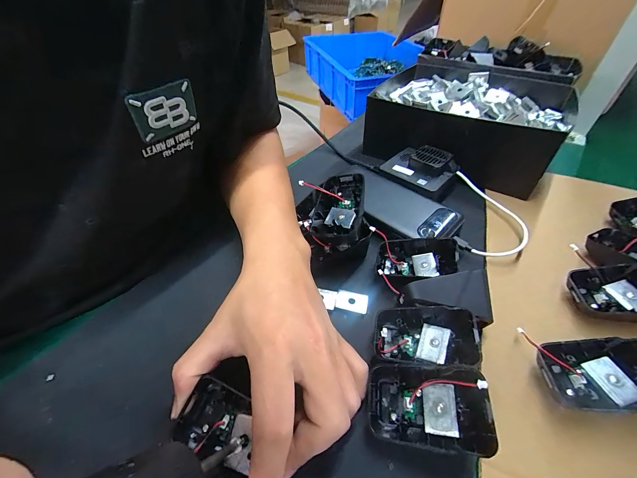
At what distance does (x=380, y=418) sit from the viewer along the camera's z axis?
18.5 cm

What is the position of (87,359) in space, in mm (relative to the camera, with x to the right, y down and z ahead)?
(-187, 97, 224)

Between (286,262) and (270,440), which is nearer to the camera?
(270,440)

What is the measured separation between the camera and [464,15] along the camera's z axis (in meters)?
0.56

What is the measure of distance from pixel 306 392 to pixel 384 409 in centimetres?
6.5

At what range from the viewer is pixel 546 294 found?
251 millimetres

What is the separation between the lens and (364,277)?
0.28 meters

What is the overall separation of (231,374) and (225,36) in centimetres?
23.8

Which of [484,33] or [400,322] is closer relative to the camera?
[400,322]

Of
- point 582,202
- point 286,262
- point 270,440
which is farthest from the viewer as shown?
point 582,202

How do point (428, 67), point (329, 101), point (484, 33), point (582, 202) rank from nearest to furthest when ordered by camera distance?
point (582, 202) → point (428, 67) → point (484, 33) → point (329, 101)

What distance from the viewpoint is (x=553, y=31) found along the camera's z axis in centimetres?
49.5

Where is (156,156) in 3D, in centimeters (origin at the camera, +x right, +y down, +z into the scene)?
(-11.9, -6.1, 20.5)

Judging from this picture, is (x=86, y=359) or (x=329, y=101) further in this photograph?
(x=329, y=101)

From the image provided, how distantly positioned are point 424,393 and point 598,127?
2.216 feet

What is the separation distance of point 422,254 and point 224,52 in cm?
23.5

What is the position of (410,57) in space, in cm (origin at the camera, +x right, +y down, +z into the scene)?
(37.3, -73.3, 112.4)

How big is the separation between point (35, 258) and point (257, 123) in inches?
8.57

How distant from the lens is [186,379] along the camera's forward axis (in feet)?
0.56

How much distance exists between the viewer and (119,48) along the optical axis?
157 mm

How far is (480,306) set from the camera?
8.20 inches

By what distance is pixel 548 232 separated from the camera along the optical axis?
14.60 inches

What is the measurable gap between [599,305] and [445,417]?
179 millimetres
